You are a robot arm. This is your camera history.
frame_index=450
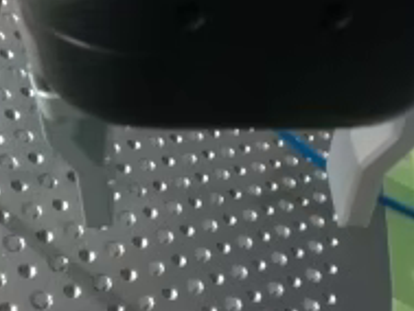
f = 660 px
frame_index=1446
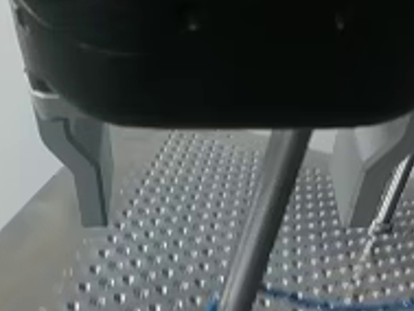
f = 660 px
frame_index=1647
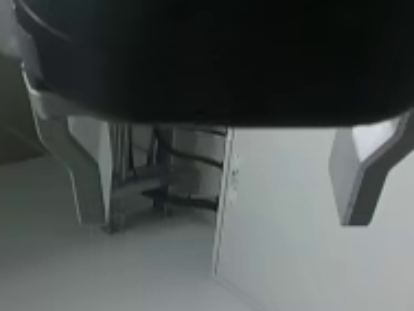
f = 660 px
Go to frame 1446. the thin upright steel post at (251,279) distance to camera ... 21 cm
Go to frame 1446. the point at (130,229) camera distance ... 43 cm
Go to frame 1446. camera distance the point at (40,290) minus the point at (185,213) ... -13 cm
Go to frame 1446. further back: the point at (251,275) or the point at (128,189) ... the point at (128,189)
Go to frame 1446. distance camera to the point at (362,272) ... 46 cm
